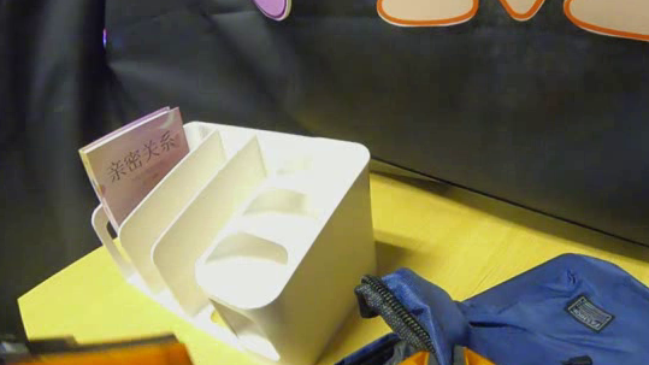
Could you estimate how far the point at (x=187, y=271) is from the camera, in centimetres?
approx. 45 cm
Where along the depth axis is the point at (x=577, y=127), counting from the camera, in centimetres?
approx. 39 cm
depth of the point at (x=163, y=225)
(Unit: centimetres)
approx. 49 cm
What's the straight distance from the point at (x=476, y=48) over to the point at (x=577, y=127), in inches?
approx. 6 in
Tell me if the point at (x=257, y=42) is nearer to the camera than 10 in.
no
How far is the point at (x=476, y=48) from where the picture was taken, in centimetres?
approx. 41 cm
